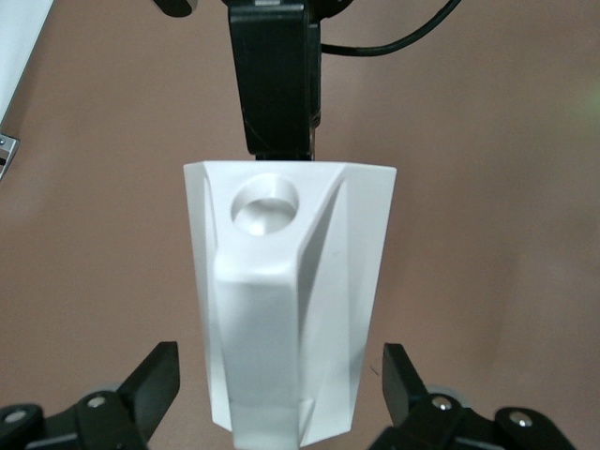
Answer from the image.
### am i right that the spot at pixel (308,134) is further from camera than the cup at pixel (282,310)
Yes

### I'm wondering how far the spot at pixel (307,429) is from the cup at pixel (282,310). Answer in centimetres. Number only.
5.8

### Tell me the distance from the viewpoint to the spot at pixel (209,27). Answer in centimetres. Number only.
59.9

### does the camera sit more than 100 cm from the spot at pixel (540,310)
No

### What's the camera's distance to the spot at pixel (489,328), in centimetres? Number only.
55.6

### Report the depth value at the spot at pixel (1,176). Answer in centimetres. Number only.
56.2

